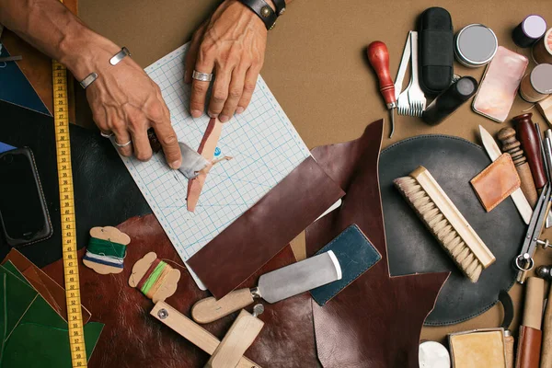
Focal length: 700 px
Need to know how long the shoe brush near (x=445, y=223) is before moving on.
153 millimeters.
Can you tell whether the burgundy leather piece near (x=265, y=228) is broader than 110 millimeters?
No.
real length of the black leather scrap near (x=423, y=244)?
247 millimeters.
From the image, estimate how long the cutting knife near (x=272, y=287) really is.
202 millimeters.
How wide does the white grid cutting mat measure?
226 millimeters.
